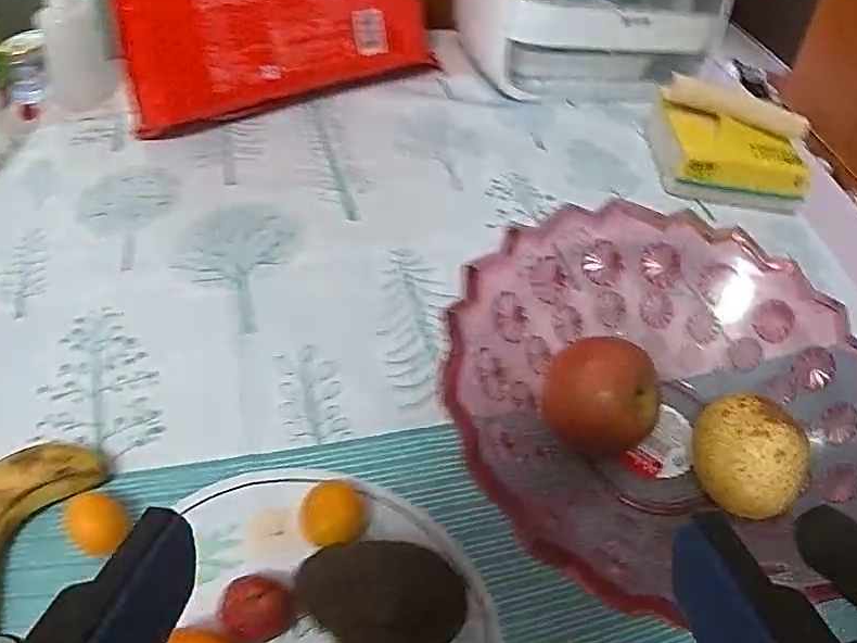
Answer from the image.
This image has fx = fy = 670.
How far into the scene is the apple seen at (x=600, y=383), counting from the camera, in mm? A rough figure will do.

334

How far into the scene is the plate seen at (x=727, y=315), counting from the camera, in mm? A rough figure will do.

411

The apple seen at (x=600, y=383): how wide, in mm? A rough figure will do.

64

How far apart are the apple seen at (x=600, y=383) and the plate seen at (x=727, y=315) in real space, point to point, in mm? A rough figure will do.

140

